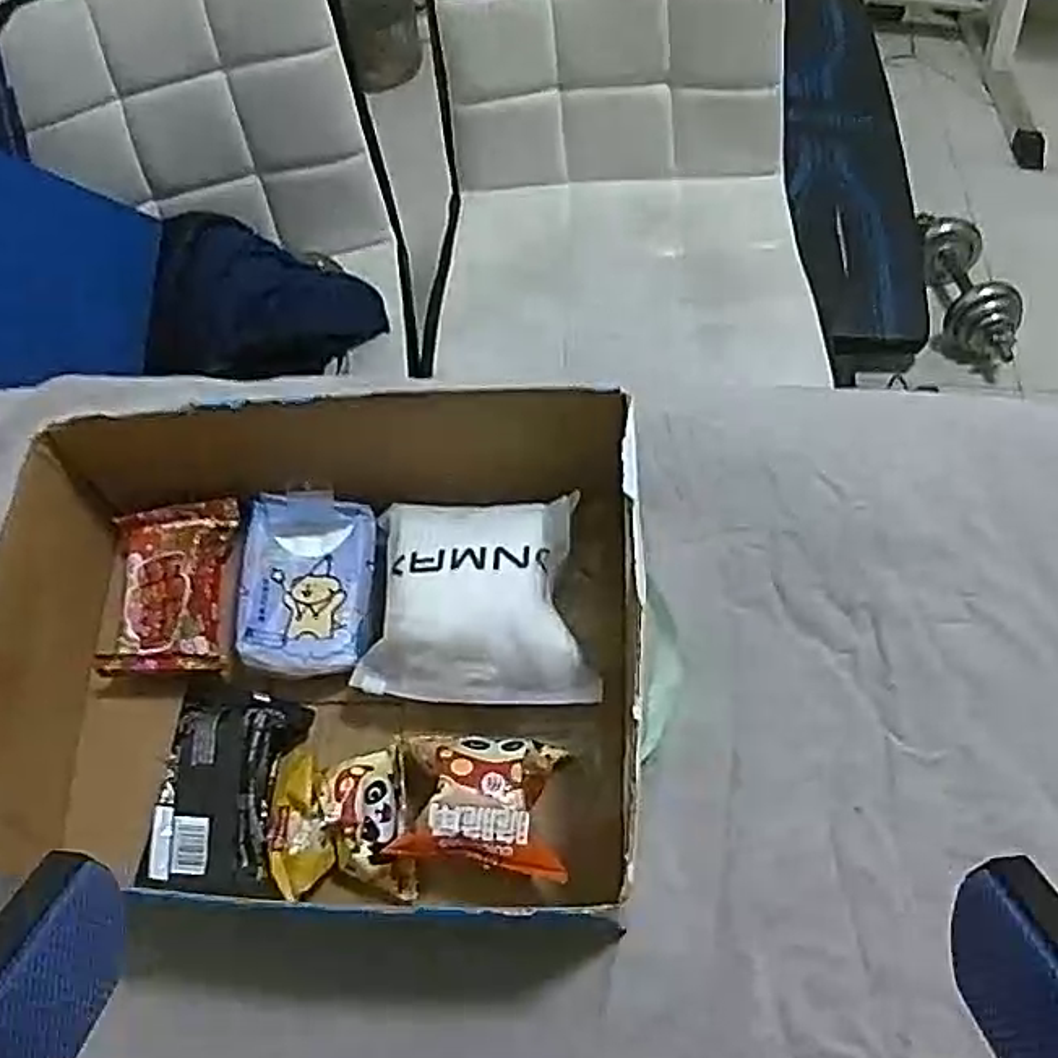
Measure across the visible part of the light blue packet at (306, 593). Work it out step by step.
Real size ≈ 10.4 cm
Edge pixels: (297, 676), (318, 492)
Size in pixels = √((318 - 297)² + (676 - 492)²) = 185 px
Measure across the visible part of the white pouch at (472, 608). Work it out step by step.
Real size ≈ 10.1 cm
Edge pixels: (467, 506), (477, 702)
Size in pixels = √((477 - 467)² + (702 - 506)²) = 196 px
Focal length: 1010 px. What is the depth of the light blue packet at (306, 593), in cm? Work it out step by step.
Distance from the camera = focal length · real size / size in pixels = 1010 · 10.4 / 185 = 56.8 cm
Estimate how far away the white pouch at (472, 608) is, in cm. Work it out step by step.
Distance from the camera = focal length · real size / size in pixels = 1010 · 10.1 / 196 = 52.0 cm
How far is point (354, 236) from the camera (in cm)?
111.1
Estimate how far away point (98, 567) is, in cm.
57.8
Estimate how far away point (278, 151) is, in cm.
101.2
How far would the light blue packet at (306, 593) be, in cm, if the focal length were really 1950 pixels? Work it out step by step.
Distance from the camera = focal length · real size / size in pixels = 1950 · 10.4 / 185 = 109.6 cm
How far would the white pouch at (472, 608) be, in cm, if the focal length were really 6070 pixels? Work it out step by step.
Distance from the camera = focal length · real size / size in pixels = 6070 · 10.1 / 196 = 312.8 cm
